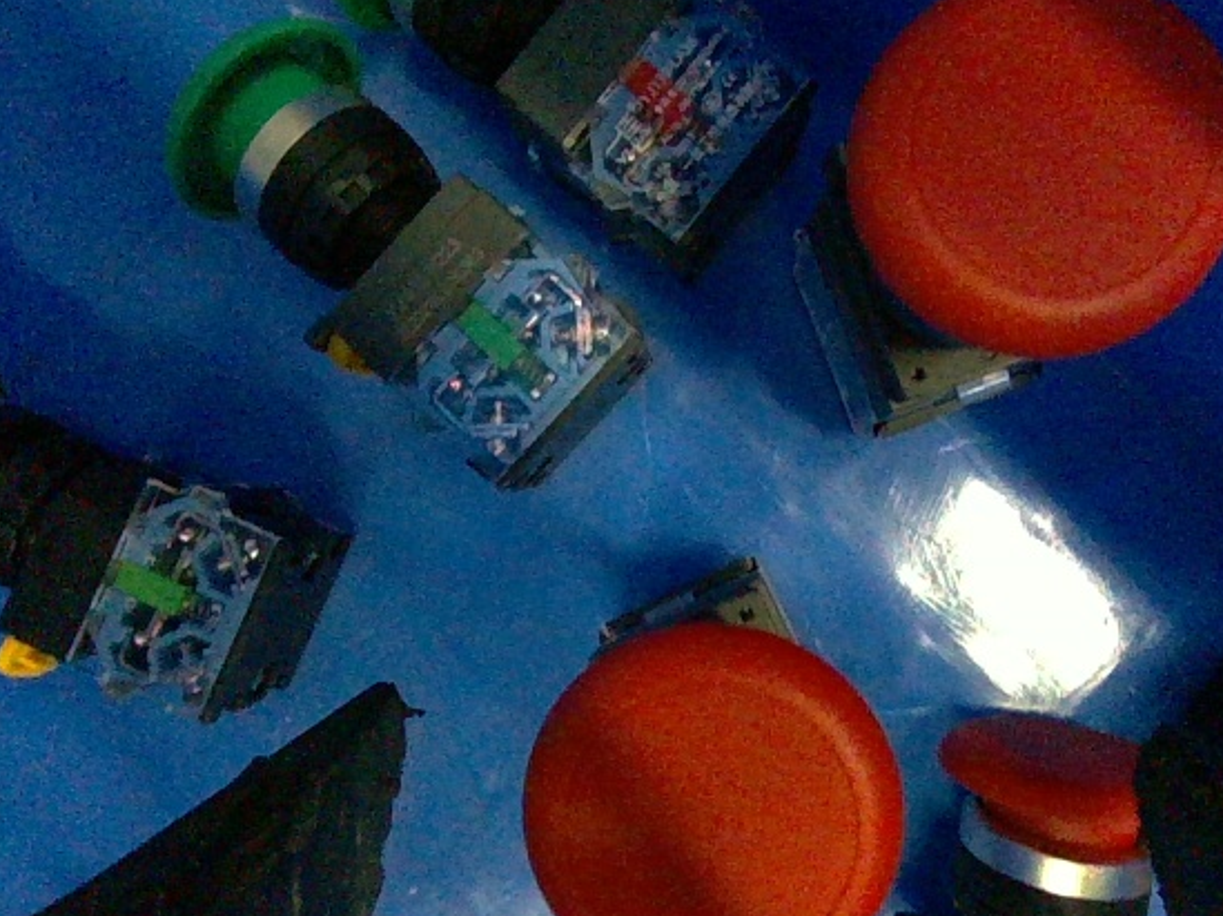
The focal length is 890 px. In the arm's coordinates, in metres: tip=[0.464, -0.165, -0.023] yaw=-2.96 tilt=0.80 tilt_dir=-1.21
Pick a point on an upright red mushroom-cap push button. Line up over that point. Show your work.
Upright red mushroom-cap push button: pixel (711, 805)
Spot straight below the gripper: (764, 721)
Offset right in the image ≈ -0.004 m
Offset up in the image ≈ -0.008 m
Image right, in the arm's axes = (cos(yaw), sin(yaw)) = (cos(-2.96), sin(-2.96)) = (-0.984, -0.181)
Image up, in the arm's axes = (-sin(yaw), cos(yaw)) = (0.181, -0.984)
Move = offset right × image right + offset up × image up = -0.004 × (-0.984, -0.181) + (-0.008) × (0.181, -0.984) = (0.002, 0.009) m
New position = tip + move = (0.464, -0.165) + (0.002, 0.009) = (0.466, -0.156) m
Length of the move = √(0.002² + 0.009²) = 0.009 m
Lined up already (within 0.02 m)? 0.009 < 0.02, so yes
